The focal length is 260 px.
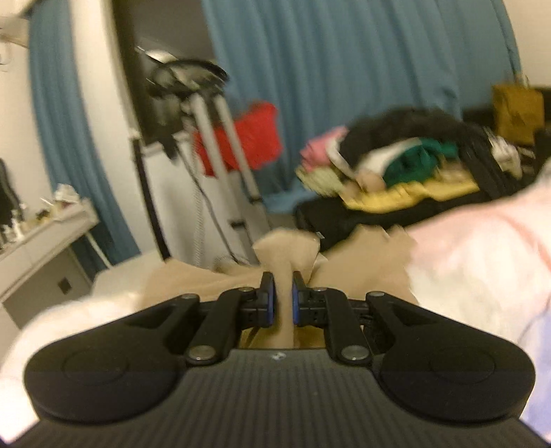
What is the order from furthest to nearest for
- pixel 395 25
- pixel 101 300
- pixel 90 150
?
pixel 90 150 > pixel 395 25 > pixel 101 300

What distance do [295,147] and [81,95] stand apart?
4.411 feet

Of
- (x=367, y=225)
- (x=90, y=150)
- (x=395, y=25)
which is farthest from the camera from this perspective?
(x=90, y=150)

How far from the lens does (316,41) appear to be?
970 millimetres

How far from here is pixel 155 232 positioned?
84.3cm

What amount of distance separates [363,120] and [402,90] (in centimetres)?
46.6

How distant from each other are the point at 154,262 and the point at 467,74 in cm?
176.5

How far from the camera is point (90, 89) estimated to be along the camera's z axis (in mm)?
1117

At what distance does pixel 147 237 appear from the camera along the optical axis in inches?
58.88

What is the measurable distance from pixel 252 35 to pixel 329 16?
36.7cm

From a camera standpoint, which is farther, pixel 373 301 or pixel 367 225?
pixel 367 225

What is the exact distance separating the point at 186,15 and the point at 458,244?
1613 millimetres

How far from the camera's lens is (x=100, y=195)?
50.69 inches

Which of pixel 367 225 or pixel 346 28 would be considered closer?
pixel 367 225

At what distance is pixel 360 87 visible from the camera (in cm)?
104.2

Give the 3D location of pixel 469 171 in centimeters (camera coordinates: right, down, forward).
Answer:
(64.8, -16.8, 68.6)

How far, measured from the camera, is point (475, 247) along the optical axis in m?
0.216

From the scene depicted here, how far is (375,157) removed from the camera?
2.520ft

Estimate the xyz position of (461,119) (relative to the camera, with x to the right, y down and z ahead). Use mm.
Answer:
(911, -506, 970)

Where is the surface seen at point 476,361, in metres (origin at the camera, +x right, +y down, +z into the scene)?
(0.052, 0.036, 0.045)

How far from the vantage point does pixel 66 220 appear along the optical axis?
1043 millimetres

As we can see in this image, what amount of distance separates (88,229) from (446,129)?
5.710 ft
